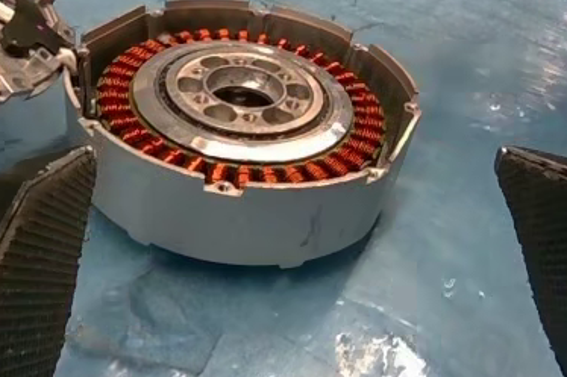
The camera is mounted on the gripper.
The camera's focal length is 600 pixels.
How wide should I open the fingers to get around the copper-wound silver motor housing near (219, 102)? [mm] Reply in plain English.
That'd be about 85 mm.
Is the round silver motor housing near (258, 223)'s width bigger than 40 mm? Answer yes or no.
Yes.
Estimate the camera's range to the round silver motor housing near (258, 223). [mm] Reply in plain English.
Estimated at 137 mm.
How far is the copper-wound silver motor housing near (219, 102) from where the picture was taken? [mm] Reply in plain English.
Somewhere near 157 mm.
